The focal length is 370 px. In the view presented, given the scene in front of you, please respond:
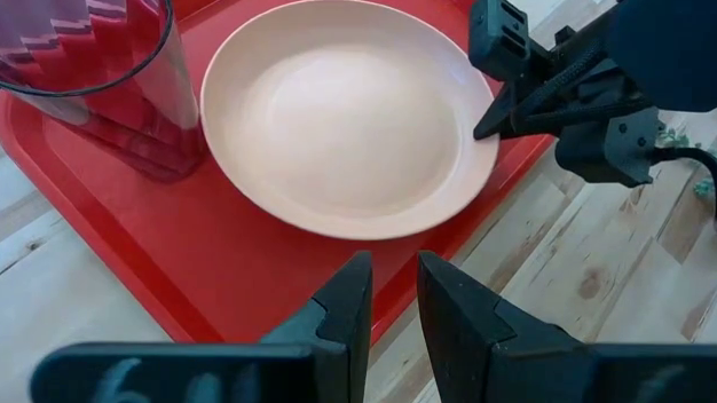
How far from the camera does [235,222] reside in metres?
0.314

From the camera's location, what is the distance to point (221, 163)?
0.289 metres

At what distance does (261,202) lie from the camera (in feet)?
0.956

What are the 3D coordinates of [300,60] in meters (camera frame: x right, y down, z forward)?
(-0.056, -0.137, 0.361)

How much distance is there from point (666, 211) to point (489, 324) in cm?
47.1

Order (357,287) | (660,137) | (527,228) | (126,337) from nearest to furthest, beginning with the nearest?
1. (357,287)
2. (126,337)
3. (527,228)
4. (660,137)

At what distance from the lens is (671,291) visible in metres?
0.378

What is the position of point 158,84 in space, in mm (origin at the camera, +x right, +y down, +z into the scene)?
(-107, -63, 200)

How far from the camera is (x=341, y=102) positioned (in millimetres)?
360

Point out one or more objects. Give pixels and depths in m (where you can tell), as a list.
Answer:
- tumbler (99, 76)
- plate (339, 117): 0.355 m

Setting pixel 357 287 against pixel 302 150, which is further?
pixel 302 150

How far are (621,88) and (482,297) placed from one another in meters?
0.214

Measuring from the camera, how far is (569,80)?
0.238 m

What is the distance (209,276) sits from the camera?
0.978 feet

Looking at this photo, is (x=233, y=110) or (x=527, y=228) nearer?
(x=233, y=110)

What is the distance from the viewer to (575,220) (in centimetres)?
38.1

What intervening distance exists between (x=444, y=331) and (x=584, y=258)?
361 millimetres

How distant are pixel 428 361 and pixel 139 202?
0.904ft
